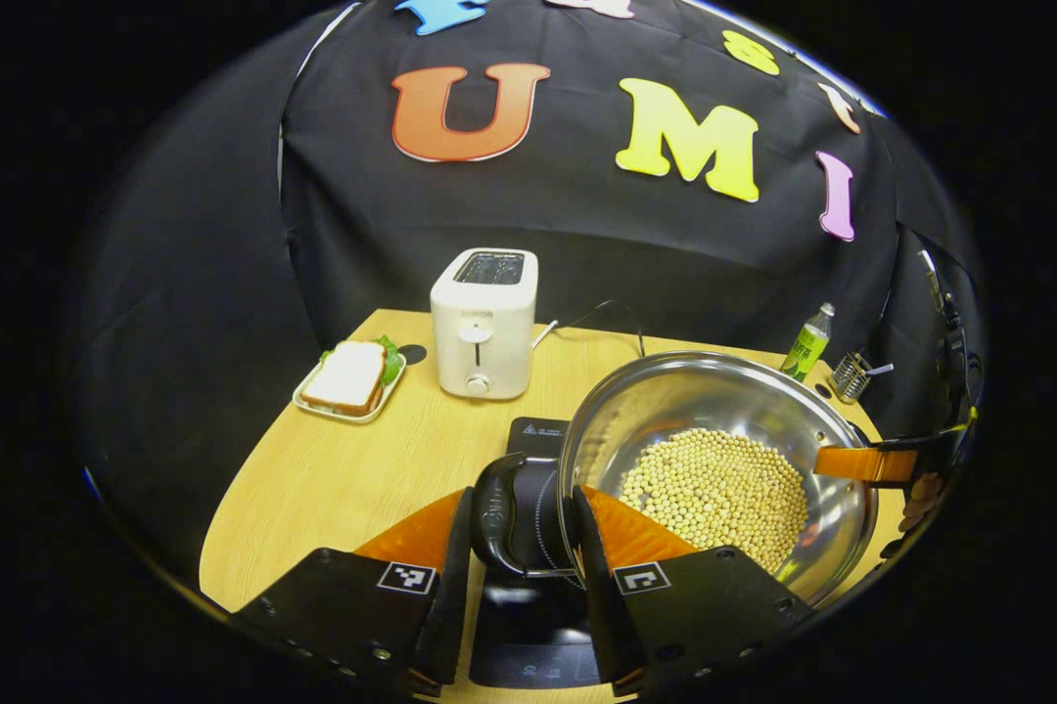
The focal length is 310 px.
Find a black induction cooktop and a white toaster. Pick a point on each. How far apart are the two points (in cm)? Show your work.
Black induction cooktop: pixel (537, 440), depth ~ 28.8 cm
White toaster: pixel (484, 322), depth ~ 30.3 cm
Offset across the image ~ 13.9 cm
Depth offset = 30.3 - 28.8 = 1.5 cm
Distance = sqrt(offset across the image**2 + depth offset**2) = sqrt(13.9**2 + 1.5**2) = 14.0 cm
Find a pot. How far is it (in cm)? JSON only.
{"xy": [716, 468], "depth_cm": 20.0}
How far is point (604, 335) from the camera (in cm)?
55.7
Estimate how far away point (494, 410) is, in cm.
36.2
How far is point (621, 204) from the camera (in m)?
0.495
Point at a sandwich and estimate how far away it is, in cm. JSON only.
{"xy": [348, 378], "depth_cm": 31.1}
